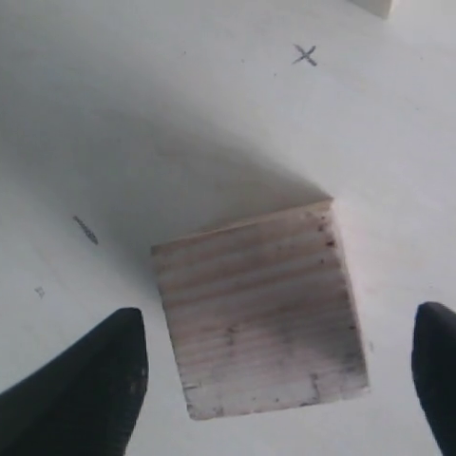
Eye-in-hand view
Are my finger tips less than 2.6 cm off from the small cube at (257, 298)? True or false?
True
